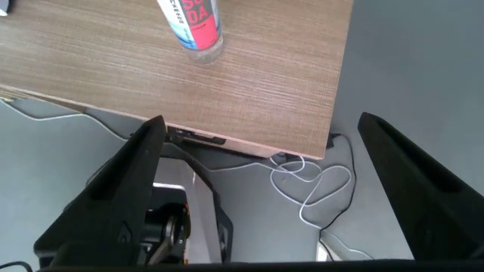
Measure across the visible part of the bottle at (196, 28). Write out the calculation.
Actual size ≈ 5.4 cm
Opposite edges: (175, 33), (220, 24)
Size in pixels = √((220 - 175)² + (33 - 24)²) = 46 px
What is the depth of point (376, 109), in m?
1.11
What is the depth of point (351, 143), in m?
1.10
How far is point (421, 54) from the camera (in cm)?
115.1
